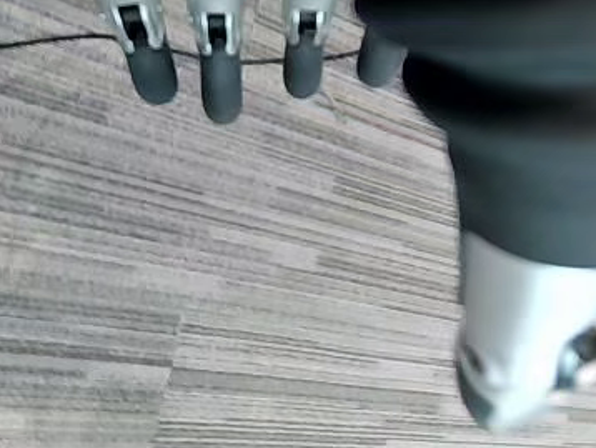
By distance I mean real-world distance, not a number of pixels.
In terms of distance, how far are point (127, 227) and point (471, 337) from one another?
499 millimetres

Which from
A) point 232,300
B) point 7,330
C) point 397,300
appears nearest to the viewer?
point 7,330

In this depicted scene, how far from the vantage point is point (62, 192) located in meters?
0.567

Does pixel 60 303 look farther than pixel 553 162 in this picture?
Yes

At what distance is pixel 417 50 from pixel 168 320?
603mm

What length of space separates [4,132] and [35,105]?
0.147 ft

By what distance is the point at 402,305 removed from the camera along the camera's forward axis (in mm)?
841

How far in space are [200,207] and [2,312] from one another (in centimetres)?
25.6

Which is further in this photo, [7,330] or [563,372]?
[7,330]

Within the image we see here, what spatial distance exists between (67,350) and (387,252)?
485mm

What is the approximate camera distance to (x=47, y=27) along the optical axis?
54.3 cm

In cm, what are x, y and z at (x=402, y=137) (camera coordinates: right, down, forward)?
(16.6, -14.1, 81.9)

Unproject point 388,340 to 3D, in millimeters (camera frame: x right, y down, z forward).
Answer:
(143, 186, 831)

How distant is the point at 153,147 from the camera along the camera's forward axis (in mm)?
616

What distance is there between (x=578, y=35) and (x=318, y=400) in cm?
75.6

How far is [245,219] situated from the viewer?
0.686 metres

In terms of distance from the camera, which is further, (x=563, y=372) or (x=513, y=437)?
(x=513, y=437)

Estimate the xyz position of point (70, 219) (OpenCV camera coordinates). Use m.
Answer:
(-0.267, -0.006, 0.573)

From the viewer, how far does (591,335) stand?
17.6 cm

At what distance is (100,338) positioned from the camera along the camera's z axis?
599 millimetres

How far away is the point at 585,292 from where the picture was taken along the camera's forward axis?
0.486 feet

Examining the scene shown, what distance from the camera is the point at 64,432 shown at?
584 millimetres

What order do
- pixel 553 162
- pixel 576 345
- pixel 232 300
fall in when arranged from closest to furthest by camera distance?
pixel 553 162
pixel 576 345
pixel 232 300
